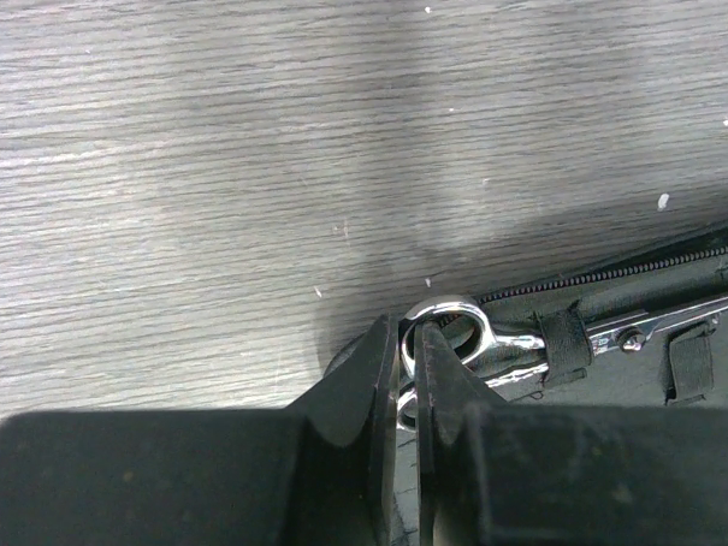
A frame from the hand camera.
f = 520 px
[INFO] depth reading for pixel <331, 188>: 14.8 cm.
[INFO] pixel <27, 313> z distance from camera: 15.9 cm.
[INFO] depth to pixel <104, 53>: 12.8 cm.
[INFO] relative depth pixel <717, 389> wrt pixel <307, 202>: 4.2 cm.
[INFO] pixel <225, 381> range from camera: 17.7 cm.
[INFO] pixel <404, 94> z-depth: 13.8 cm.
